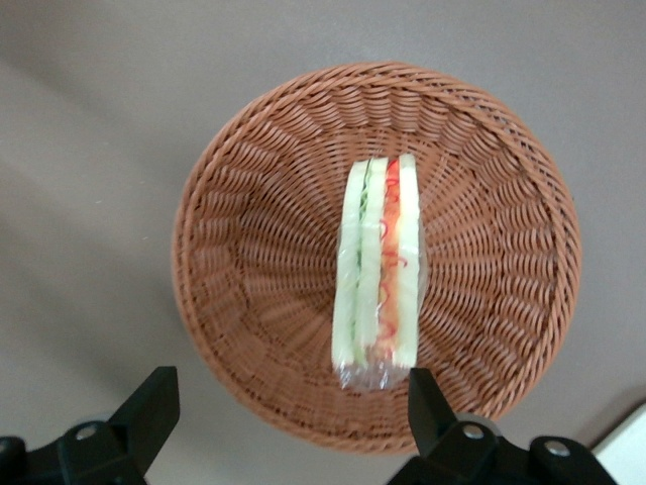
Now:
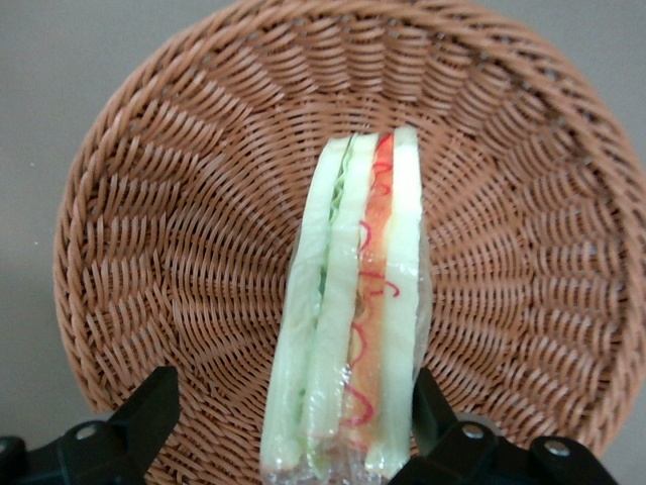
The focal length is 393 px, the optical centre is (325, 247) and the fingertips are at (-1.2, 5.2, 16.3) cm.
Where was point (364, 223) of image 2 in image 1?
[383, 221]
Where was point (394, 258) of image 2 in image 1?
[403, 243]
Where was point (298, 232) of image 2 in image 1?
[338, 228]
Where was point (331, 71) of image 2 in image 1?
[354, 115]
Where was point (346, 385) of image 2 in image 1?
[379, 317]
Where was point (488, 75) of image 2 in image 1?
[460, 119]
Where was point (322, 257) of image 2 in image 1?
[358, 244]
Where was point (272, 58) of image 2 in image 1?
[314, 110]
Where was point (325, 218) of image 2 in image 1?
[357, 219]
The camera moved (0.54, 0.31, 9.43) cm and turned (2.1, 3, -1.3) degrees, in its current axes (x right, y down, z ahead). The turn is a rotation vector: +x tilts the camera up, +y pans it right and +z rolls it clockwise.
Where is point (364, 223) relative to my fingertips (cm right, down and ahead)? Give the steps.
Match in image 1: (383, 221)
Lens distortion: small, but the shift is too small to rely on once the turn is undone
Estimated depth ≈ 15.3 cm
Right of the camera = (x - centre x) × depth / focal length = (364 - 325) × 15.3 / 393 = 1.5 cm
Down from the camera = (y - centre y) × depth / focal length = (223 - 247) × 15.3 / 393 = -0.9 cm
Offset = (right, down, depth) - fingertips = (1.5, -0.9, 15.3) - (-1.2, 5.2, 16.3) = (2.7, -6.1, -1.0) cm
Is that point where the fingertips would close? no
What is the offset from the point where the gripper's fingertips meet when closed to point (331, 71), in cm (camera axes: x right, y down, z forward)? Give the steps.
Match in image 1: (354, 115)
Lens distortion: small
With the camera's turn undone = (354, 115) rotated by (-2.1, -3, 1.3) degrees = (336, 132)
Disparity in y = 132 - 71 = 61 px
Pixels from centre = 132 - 247 = -115 px
Depth = (focal length × move down - pixels from centre × move ahead) / disparity = (393 × 0.31 - (-115) × 9.43) / 61 = (121.83 - (-1084.45)) / 61 = 1206.28 / 61 = 19.8 cm
Right of the camera = (x - centre x) × depth / focal length = (331 - 325) × 19.8 / 393 = 0.3 cm
Down from the camera = (y - centre y) × depth / focal length = (71 - 247) × 19.8 / 393 = -8.9 cm
Offset = (right, down, depth) - fingertips = (0.3, -8.9, 19.8) - (-1.2, 5.2, 16.3) = (1.5, -14.1, 3.5) cm
Is that point where the fingertips would close? no
